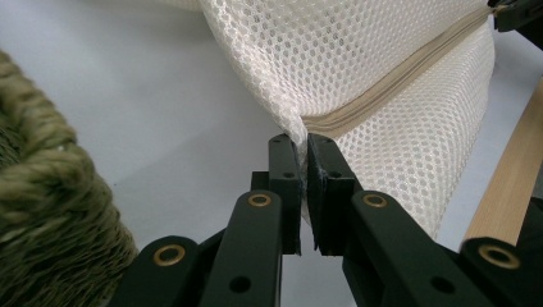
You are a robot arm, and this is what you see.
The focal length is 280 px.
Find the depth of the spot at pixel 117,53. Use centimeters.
about 19cm
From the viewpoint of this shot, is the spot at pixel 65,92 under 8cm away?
no
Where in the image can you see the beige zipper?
386,90
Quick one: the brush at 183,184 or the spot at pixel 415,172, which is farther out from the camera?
brush not visible
